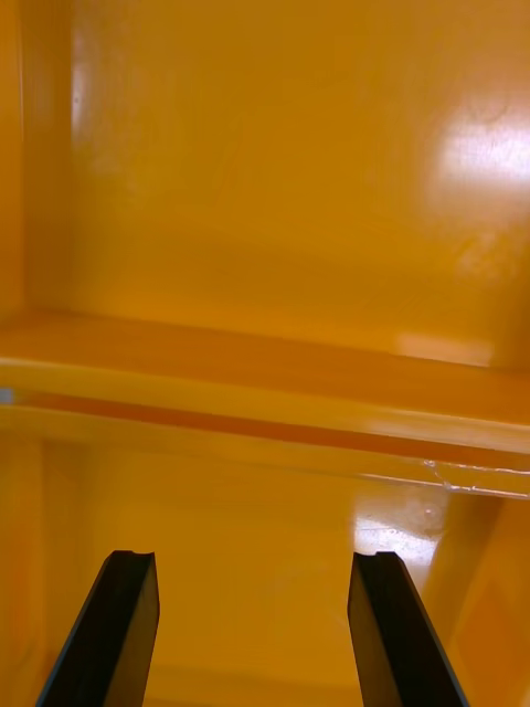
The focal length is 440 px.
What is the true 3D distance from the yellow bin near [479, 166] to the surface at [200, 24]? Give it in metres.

0.154

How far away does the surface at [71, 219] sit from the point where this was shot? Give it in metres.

0.231

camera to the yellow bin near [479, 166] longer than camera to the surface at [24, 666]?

No

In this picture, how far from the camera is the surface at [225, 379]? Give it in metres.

0.196

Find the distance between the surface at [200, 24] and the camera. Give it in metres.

0.202

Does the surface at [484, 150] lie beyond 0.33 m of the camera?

No

